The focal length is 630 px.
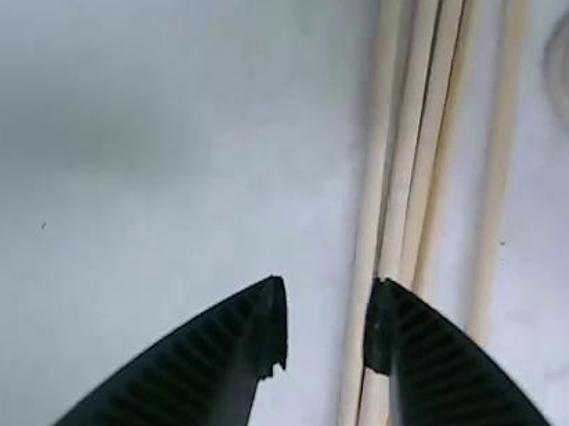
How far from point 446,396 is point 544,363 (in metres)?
0.144

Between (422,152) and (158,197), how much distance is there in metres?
0.084

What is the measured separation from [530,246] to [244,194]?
0.100 meters

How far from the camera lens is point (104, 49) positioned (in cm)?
17.5

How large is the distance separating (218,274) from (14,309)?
58 millimetres

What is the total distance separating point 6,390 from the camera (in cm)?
18.3

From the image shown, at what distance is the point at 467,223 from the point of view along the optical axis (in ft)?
0.681

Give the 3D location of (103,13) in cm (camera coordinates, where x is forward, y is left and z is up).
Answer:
(17.4, 5.1, 5.6)

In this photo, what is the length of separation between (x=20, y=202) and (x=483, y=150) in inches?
5.63

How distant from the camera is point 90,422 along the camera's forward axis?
9.0cm

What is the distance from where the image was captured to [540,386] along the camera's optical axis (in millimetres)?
222

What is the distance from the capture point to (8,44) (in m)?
0.170

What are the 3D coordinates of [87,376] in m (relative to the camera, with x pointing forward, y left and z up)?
(0.188, 0.057, -0.048)

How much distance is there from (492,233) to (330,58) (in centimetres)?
8.0

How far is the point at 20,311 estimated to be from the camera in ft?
0.594

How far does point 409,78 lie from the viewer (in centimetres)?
19.6

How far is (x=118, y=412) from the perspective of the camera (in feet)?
0.303

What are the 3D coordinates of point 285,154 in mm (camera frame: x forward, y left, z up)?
(191, 0, 18)
